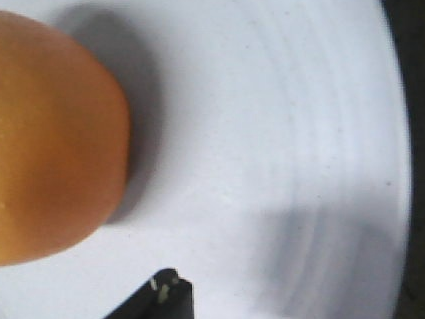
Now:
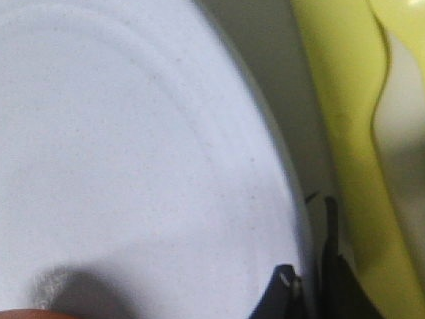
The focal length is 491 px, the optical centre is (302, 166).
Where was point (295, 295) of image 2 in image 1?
on the gripper
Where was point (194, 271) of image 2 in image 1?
out of view
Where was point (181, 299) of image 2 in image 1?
out of view
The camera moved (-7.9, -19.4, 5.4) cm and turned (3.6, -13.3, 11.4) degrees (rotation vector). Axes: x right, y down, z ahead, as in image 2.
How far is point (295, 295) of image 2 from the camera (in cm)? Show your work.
In image 1: it moves with the camera, so can't triangulate
Estimated depth: about 9.5 cm
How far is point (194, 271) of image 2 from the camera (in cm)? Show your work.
In image 1: out of view, so can't triangulate
Estimated depth: about 14.5 cm
